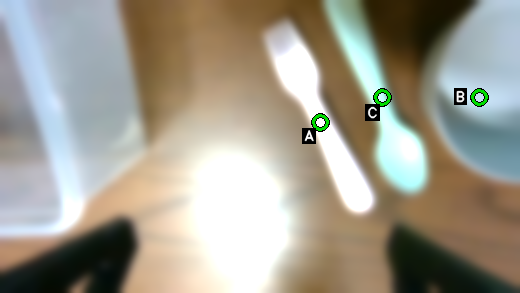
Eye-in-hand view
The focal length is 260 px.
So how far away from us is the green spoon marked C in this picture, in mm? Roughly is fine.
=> 188 millimetres
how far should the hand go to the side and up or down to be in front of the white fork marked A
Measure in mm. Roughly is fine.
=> 47 millimetres right, 4 millimetres up
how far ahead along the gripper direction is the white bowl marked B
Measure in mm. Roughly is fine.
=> 112 millimetres
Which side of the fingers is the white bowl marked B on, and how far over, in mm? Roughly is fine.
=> 157 millimetres right
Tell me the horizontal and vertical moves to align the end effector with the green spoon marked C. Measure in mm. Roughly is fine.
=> 89 millimetres right, 24 millimetres up
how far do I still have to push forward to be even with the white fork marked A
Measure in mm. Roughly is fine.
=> 119 millimetres
